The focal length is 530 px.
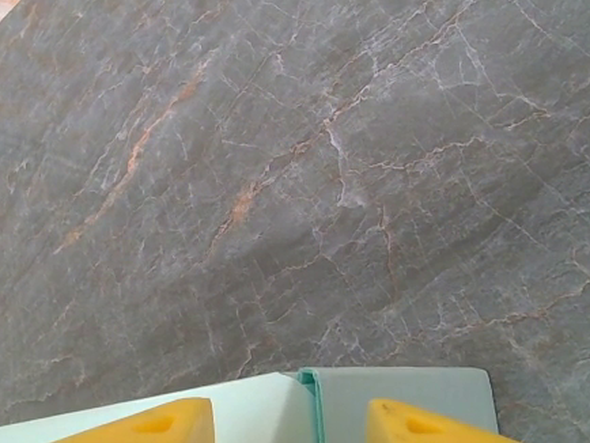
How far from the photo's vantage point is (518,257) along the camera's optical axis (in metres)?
0.18

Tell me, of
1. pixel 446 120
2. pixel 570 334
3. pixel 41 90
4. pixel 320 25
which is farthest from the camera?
pixel 41 90

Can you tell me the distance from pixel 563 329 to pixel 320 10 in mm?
192

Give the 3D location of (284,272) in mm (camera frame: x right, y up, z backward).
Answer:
(-5, -24, -247)

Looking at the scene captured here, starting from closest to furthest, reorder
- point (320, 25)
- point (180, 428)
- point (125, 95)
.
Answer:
point (180, 428), point (320, 25), point (125, 95)

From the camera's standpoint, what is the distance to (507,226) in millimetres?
190

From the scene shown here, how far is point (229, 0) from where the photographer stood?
326mm

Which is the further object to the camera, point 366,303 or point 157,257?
point 157,257

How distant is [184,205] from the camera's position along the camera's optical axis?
30.6cm

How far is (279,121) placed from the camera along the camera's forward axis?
274 millimetres

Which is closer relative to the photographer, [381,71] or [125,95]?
[381,71]

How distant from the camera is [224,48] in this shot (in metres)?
0.32

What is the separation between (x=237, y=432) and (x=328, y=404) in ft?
0.07

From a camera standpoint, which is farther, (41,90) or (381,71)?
(41,90)

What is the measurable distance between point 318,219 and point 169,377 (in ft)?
0.39

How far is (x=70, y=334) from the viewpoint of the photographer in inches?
13.67

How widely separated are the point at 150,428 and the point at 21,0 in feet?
2.00

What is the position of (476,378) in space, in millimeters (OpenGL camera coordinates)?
(60, -52, -174)

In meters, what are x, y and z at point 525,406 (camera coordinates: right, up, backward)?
(0.075, -0.060, -0.172)

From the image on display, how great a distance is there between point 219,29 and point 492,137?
0.19m

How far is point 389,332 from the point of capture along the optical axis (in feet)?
0.68

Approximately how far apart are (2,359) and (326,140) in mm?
314

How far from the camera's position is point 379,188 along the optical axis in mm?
227
